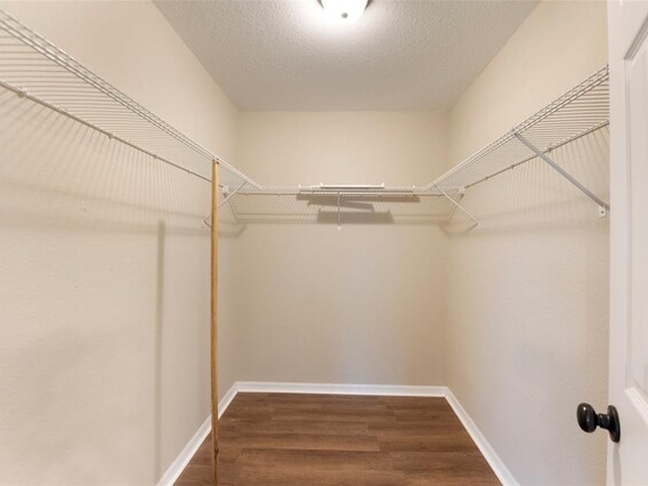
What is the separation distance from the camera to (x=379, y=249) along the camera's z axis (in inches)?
102

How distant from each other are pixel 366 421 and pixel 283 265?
4.66ft

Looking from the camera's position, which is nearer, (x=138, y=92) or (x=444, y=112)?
(x=138, y=92)

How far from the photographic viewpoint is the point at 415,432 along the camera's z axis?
203 cm

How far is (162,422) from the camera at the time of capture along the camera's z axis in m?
1.59

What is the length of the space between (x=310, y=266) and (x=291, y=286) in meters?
0.26

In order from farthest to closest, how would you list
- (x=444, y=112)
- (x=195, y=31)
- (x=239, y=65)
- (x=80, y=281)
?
(x=444, y=112) > (x=239, y=65) > (x=195, y=31) > (x=80, y=281)

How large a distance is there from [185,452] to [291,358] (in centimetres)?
103

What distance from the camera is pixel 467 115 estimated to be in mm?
2183

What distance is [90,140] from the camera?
1.12 meters

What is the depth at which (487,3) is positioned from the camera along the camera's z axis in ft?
4.56

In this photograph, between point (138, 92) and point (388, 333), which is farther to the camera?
point (388, 333)

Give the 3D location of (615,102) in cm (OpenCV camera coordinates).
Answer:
(66, -32, 61)

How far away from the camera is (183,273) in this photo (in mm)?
1765

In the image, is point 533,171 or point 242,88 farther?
point 242,88

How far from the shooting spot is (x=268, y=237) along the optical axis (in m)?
2.66

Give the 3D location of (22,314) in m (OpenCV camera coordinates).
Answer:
(-0.89, 0.21, 0.91)

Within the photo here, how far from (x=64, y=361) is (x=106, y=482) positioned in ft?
1.94

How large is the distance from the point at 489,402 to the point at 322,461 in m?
1.12

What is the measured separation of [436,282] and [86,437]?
7.90ft

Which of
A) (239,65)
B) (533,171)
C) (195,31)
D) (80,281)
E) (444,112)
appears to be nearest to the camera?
(80,281)

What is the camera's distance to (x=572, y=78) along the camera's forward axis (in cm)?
112

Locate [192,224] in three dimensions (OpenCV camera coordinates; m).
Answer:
(-0.82, -0.12, 1.88)
